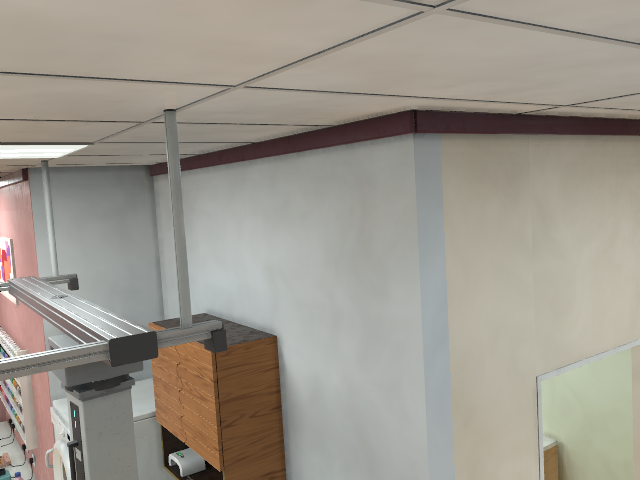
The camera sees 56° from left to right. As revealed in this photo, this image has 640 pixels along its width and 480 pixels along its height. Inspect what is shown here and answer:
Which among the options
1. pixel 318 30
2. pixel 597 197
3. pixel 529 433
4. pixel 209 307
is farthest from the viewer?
pixel 209 307

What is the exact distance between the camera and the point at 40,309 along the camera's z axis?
7.289 ft

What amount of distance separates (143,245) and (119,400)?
6.733 feet

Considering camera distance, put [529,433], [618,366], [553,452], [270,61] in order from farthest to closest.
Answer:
[553,452] → [618,366] → [529,433] → [270,61]

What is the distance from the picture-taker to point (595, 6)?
848mm

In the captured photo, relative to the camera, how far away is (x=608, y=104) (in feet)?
6.638

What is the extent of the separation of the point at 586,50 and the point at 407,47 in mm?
377

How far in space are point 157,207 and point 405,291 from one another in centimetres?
227.1

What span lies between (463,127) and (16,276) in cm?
340.7

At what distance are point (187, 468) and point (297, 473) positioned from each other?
2.357 feet

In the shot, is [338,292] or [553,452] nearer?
[338,292]

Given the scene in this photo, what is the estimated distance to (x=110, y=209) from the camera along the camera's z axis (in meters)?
3.634

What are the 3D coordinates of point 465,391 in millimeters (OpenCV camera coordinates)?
(495, 515, 2026)

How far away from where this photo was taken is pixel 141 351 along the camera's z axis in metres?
1.513

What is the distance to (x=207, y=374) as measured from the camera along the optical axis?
253.9 centimetres

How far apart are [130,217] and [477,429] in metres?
2.510

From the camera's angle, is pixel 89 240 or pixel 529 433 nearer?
pixel 529 433

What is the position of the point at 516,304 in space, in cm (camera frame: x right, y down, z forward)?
(71.6, 23.5, 217.0)

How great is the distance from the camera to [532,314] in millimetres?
2226

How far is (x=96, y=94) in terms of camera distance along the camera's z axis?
50.84 inches

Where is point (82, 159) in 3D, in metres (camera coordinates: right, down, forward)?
(-1.211, -0.410, 3.037)

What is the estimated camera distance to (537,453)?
2.271 metres
